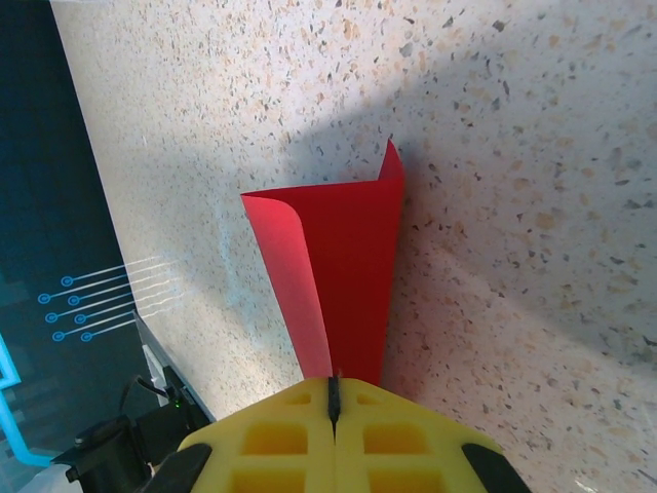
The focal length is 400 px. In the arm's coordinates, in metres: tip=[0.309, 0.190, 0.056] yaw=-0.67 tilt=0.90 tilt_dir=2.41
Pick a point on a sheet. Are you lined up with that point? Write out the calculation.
Sheet: at (344, 278)
Going straight down, the gripper lands at: (465, 323)
Error right in the image ≈ -0.026 m
Error up in the image ≈ 0.014 m
Image right, in the arm's axes = (cos(yaw), sin(yaw)) = (cos(-0.67), sin(-0.67)) = (0.784, -0.621)
Image up, in the arm's axes = (-sin(yaw), cos(yaw)) = (0.621, 0.784)
Move = error right * image right + error up * image up = -0.026 * (0.784, -0.621) + 0.014 * (0.621, 0.784) = (-0.012, 0.027) m
Target = tip + move = (0.309, 0.190) + (-0.012, 0.027) = (0.297, 0.217) m
Distance to move = sqrt((-0.012)^2 + 0.027^2) = 0.030 m
Lined up (within 0.02 m)? 0.030 >= 0.02, so no
